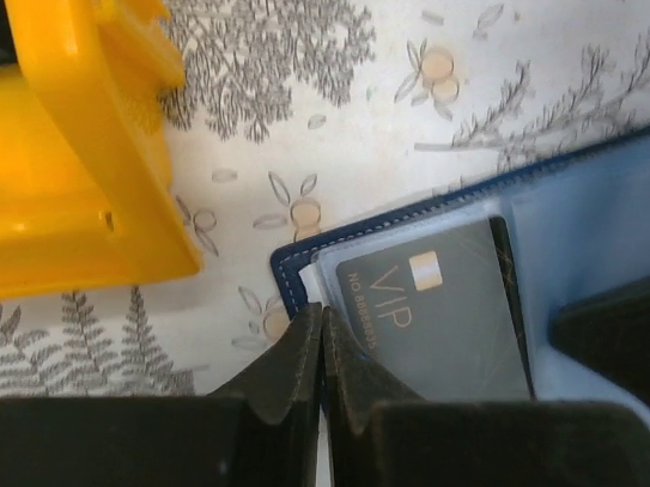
the spot at pixel column 564, row 96–the spot at pixel column 535, row 52 distance (cm)	1.7
line length the spot at pixel column 383, row 286 to the spot at pixel column 406, row 110 (cm)	5.5
point-to-point distance the spot at pixel column 345, row 401–the spot at pixel column 396, row 198 (cm)	8.9
camera depth of the spot at pixel column 564, row 96 (cm)	15.0
the spot at pixel column 345, row 401 depth (from camera) (cm)	7.3
